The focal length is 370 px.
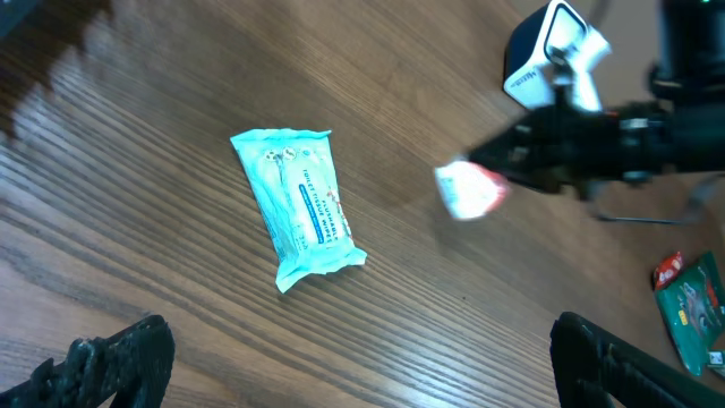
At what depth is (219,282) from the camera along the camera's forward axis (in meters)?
0.263

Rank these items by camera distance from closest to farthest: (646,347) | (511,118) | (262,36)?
(262,36)
(511,118)
(646,347)

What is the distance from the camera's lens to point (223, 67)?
0.307 meters

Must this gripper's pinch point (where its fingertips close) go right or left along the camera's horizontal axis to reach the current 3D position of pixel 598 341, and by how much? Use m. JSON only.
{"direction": "right", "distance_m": 0.051}

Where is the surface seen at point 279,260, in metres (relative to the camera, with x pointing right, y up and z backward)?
(-0.067, -0.043, -0.290)

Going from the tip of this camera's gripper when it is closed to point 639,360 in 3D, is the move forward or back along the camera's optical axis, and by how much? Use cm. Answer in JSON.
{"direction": "back", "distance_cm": 2.7}

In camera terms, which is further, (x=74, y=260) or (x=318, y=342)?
(x=318, y=342)

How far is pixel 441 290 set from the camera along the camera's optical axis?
0.370 meters

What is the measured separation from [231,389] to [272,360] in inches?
1.27

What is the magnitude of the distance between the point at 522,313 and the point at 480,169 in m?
0.195

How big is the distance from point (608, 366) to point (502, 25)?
0.612 metres

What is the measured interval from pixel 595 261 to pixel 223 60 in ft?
1.825

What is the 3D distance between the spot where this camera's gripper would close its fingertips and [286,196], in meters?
0.191

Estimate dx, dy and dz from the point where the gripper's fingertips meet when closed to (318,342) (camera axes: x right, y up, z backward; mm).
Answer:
(-34, -75, -195)

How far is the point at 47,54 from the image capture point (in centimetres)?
24.3

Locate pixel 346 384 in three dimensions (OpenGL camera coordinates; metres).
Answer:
(-0.014, -0.144, -0.293)

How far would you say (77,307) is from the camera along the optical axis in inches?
8.59

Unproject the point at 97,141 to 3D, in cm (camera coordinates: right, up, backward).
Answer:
(-17.9, 4.3, -24.5)

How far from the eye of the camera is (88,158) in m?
0.240

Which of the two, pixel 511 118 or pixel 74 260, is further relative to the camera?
pixel 511 118

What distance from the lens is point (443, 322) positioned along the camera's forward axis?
1.187 ft

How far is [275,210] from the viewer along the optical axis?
27.4 centimetres

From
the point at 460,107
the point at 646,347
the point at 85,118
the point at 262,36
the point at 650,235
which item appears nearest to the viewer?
the point at 85,118

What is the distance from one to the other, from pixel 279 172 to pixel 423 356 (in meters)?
0.212

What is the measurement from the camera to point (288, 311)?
0.284 meters

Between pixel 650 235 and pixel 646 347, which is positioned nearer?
pixel 646 347

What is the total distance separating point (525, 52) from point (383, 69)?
223mm
